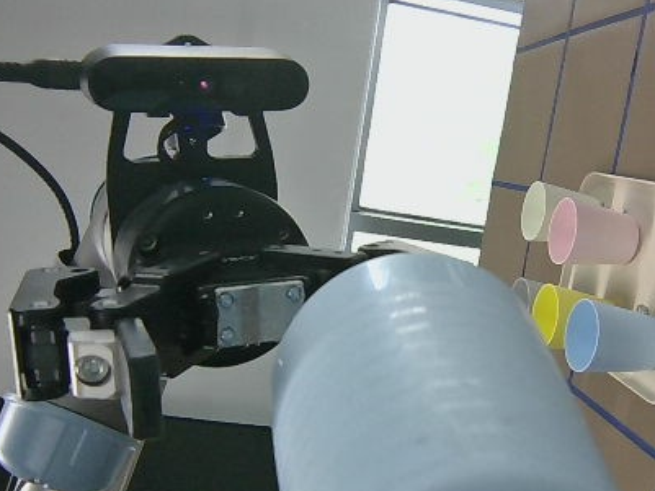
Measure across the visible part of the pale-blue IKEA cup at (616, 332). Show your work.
Actual span ≈ 6.4 cm
Edge pixels: (616, 307), (616, 371)
Span in the image = 371 - 307 = 64 px
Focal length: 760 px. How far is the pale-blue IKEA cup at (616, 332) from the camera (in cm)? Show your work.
Distance = focal length × actual span / span in the image = 760 × 6.4 / 64 = 76.0 cm
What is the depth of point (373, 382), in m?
0.130
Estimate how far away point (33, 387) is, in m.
0.208
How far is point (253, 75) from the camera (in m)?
0.300
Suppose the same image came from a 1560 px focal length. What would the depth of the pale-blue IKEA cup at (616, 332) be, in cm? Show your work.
Distance = focal length × actual span / span in the image = 1560 × 6.4 / 64 = 156.0 cm
